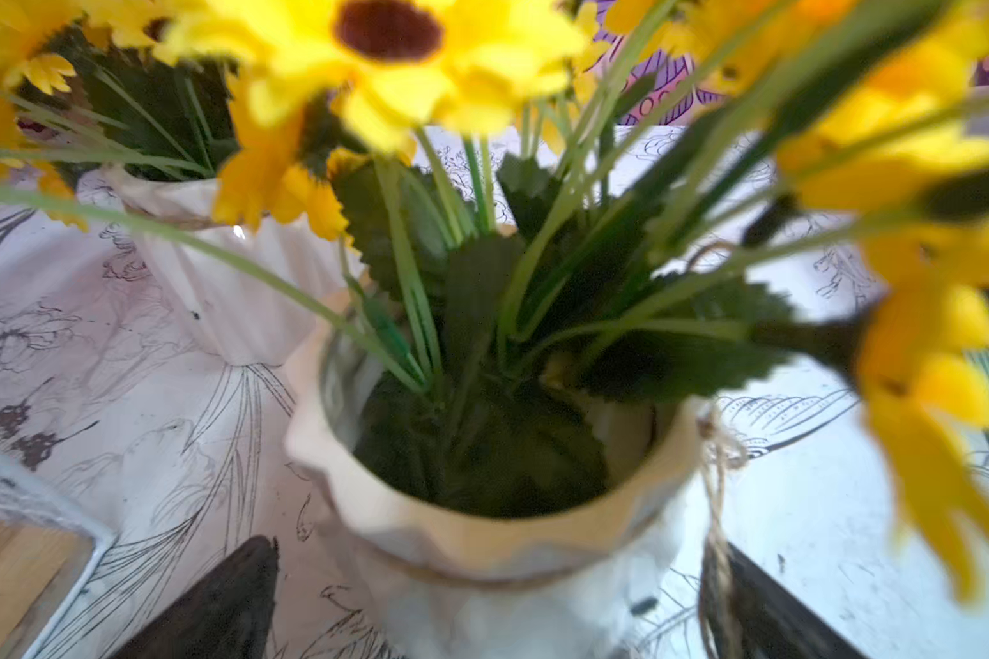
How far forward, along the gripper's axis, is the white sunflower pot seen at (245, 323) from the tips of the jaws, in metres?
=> 0.098 metres
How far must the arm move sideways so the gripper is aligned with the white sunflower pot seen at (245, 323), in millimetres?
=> 104 millimetres to the left
